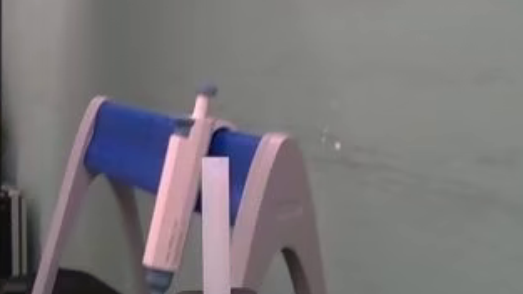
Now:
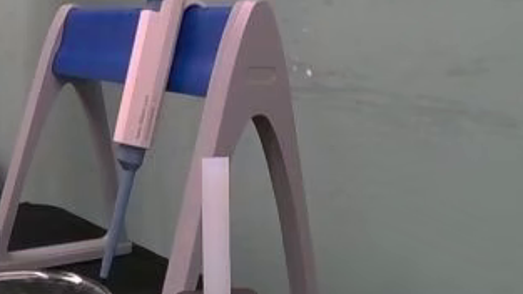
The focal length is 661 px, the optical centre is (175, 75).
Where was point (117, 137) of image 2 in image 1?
[147, 260]
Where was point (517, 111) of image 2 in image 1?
out of view
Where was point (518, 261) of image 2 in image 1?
out of view
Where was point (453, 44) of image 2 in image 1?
[483, 133]
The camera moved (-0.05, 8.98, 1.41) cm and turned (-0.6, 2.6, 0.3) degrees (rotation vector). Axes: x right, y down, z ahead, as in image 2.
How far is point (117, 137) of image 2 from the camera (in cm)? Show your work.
Same point in image 1: (147, 260)
Lens distortion: small
Without the rotation = (147, 260) rotated by (0.6, -2.6, -0.3) degrees = (118, 253)
Disparity in y = 253 - 137 = 116 px
Pixels from centre = 253 - 75 = 178 px
Depth = (focal length * move down - pixels from centre * move ahead) / disparity = (661 * 8.98 - 178 * 1.41) / 116 = (5935.78 - 250.98) / 116 = 5684.8 / 116 = 49.0 cm
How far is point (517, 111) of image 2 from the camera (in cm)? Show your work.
Same point in image 1: out of view, so can't triangulate
Estimated depth ~ 67.3 cm
